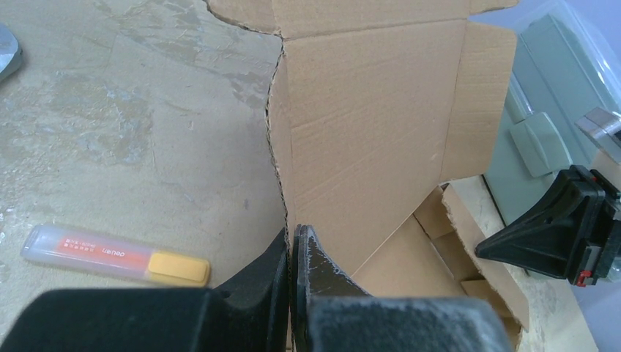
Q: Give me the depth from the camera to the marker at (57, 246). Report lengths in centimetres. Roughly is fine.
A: 20
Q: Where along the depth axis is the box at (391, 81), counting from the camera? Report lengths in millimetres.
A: 214
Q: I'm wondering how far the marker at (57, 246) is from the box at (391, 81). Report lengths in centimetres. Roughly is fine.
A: 25
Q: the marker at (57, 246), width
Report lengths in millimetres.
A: 23
